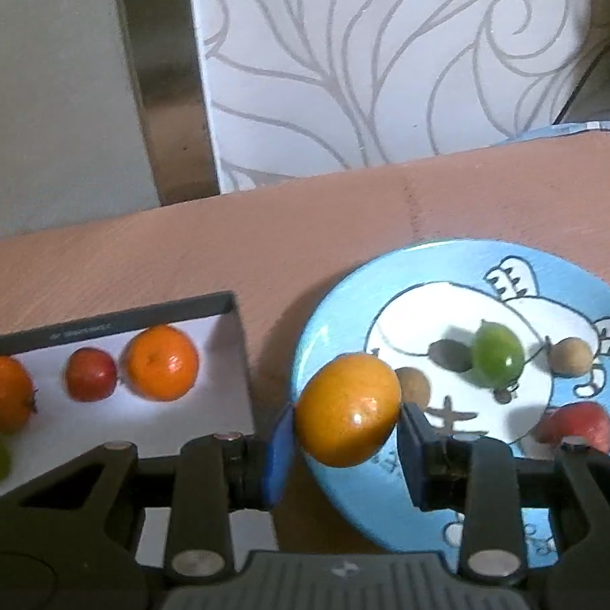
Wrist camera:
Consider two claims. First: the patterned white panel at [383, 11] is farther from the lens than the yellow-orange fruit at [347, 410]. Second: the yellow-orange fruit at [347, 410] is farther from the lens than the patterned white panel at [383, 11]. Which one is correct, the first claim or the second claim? The first claim.
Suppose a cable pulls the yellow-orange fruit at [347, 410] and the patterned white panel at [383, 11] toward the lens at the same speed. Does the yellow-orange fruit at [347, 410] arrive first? Yes.
